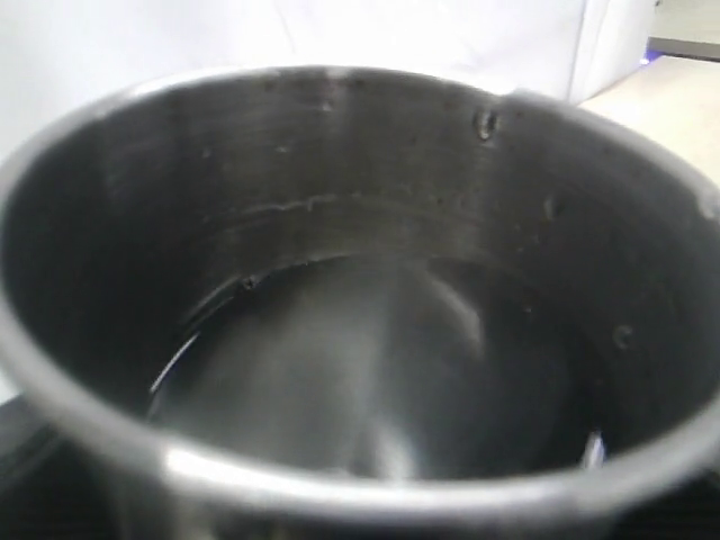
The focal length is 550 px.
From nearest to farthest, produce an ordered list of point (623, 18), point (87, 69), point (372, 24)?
point (87, 69)
point (372, 24)
point (623, 18)

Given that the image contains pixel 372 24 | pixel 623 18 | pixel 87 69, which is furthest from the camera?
pixel 623 18

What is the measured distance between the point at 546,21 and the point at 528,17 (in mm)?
39

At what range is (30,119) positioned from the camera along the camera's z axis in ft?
1.086

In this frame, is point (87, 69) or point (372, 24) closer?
point (87, 69)

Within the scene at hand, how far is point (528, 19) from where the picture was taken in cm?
62.6

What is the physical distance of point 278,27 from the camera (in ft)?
1.373

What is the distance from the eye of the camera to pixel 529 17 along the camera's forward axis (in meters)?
0.626

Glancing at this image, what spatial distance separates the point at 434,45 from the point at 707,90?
424 millimetres

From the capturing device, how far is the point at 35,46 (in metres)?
0.319

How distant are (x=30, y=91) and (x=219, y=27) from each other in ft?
0.424

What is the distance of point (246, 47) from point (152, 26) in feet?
0.231

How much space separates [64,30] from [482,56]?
1.355ft

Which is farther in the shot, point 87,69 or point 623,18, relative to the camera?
point 623,18

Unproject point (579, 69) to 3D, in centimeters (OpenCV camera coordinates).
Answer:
(29.3, -23.1, 73.5)

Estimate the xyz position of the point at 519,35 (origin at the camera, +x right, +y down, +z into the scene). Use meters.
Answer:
(0.181, -0.235, 0.625)

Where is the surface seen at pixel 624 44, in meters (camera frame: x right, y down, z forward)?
(0.367, -0.275, 0.767)

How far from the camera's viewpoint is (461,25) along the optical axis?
0.556 metres

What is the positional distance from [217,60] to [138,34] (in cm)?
5.7

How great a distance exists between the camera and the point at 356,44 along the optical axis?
1.557 ft

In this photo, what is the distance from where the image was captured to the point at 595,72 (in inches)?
29.42

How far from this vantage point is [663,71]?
80.8cm
